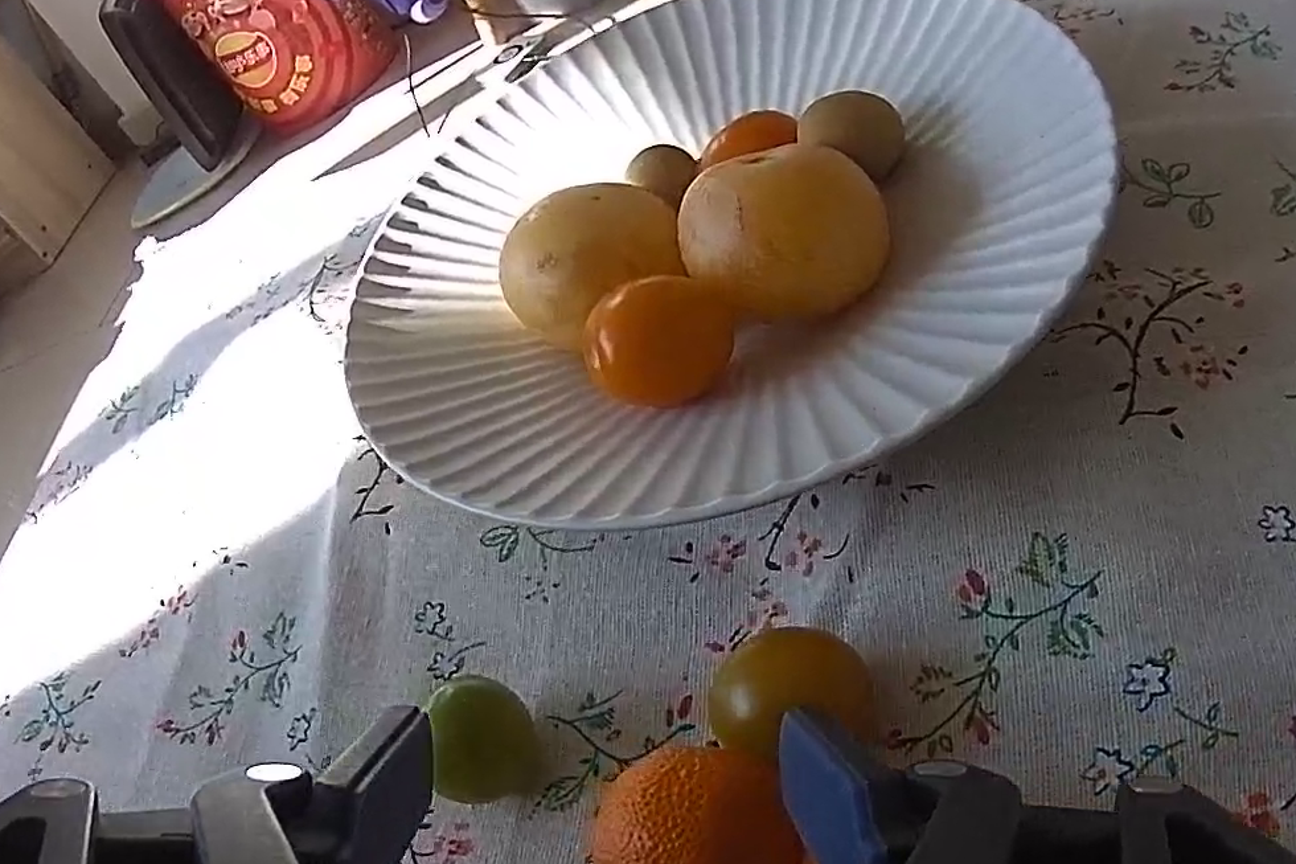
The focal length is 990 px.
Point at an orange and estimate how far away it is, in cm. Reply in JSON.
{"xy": [693, 838], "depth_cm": 15.2}
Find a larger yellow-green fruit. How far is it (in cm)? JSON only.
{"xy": [782, 229], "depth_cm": 21.0}
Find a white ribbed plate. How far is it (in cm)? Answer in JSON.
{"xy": [1003, 187], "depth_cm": 20.9}
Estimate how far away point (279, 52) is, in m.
1.220
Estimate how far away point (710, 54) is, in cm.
29.0
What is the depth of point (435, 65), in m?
1.219
